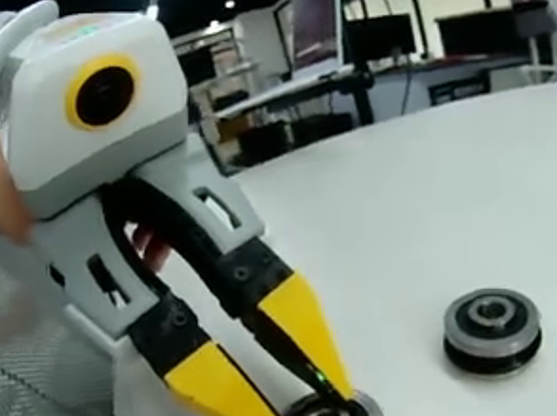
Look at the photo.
Operator: For this image, determine the depth of pixel [173, 323]. Use centimeters.
Robot: 12.7 cm
Operator: Along the camera's viewing axis, how much farther is pixel [244, 56] than pixel [470, 168]? Use centimeters.
Robot: 422.8 cm
Operator: Which is nearer to the camera, would you say: pixel [244, 50] or pixel [426, 407]?
Robot: pixel [426, 407]
Operator: what's the real distance pixel [173, 323] to pixel [470, 168]
Use centimeters.
Robot: 32.9 cm
Operator: Which lies at a shorter distance from the camera: pixel [297, 164] or pixel [253, 272]?
Robot: pixel [253, 272]
Operator: I'd like to know the distance between pixel [244, 50] and pixel [244, 56]. Use centimeters.
Robot: 7.7 cm
